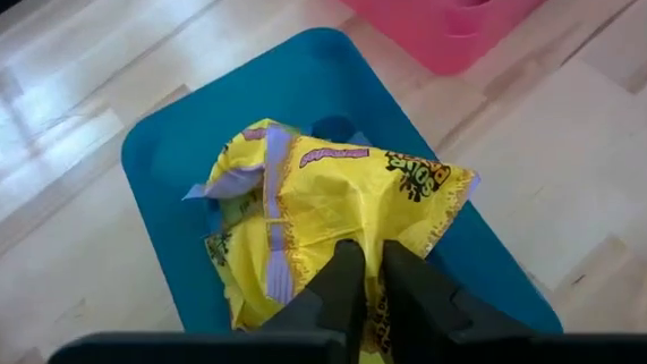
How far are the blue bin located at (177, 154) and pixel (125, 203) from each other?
about 3.0 inches
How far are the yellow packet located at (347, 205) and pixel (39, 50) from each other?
about 13.2 inches
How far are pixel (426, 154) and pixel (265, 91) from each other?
about 3.7 inches
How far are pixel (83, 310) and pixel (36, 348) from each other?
about 1.3 inches
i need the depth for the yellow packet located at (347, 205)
about 4.0 inches
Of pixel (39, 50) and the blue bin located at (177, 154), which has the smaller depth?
the blue bin located at (177, 154)
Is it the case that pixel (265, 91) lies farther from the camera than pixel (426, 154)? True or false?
true
